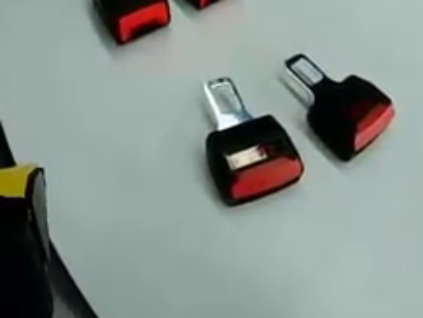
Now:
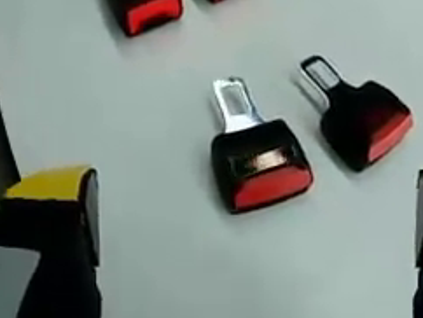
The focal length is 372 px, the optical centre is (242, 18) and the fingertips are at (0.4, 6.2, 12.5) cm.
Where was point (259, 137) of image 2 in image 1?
[250, 132]
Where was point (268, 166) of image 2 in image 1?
[257, 159]
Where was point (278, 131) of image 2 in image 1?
[268, 126]
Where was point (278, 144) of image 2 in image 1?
[269, 138]
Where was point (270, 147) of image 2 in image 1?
[261, 141]
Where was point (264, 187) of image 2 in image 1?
[258, 180]
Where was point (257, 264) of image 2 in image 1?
[253, 256]
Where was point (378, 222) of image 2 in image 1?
[367, 210]
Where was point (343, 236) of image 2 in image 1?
[335, 224]
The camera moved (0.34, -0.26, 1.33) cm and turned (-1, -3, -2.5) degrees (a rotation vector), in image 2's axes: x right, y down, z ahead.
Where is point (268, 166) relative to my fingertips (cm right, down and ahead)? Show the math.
Same point in image 1: (257, 159)
Lens distortion: too large to triangulate
Depth ≈ 19.4 cm
Right of the camera ≈ 1.4 cm
Down from the camera ≈ 8.2 cm
From the fingertips = (right, down, depth) − fingertips = (1.4, 8.2, 19.4) − (0.4, 6.2, 12.5) = (1.0, 2.0, 6.9) cm
Between the fingers? no
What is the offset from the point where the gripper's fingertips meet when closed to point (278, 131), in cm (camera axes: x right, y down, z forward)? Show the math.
Same point in image 1: (268, 126)
Lens distortion: too large to triangulate
Depth ≈ 21.0 cm
Right of the camera ≈ 2.1 cm
Down from the camera ≈ 6.7 cm
From the fingertips = (right, down, depth) − fingertips = (2.1, 6.7, 21.0) − (0.4, 6.2, 12.5) = (1.7, 0.5, 8.5) cm
Between the fingers? no
